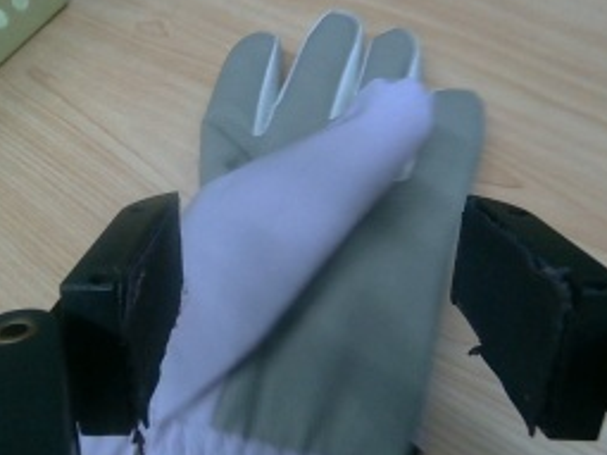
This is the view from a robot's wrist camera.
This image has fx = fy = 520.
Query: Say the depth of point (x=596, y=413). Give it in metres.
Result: It's 0.075 m away.
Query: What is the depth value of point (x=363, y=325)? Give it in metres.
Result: Looks like 0.167 m.
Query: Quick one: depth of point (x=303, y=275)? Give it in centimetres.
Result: Looks like 16.4 cm.
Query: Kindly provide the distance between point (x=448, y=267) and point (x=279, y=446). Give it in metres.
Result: I get 0.081 m.
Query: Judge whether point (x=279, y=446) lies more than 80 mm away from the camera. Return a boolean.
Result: True
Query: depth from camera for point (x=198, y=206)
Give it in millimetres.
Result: Maybe 174 mm.
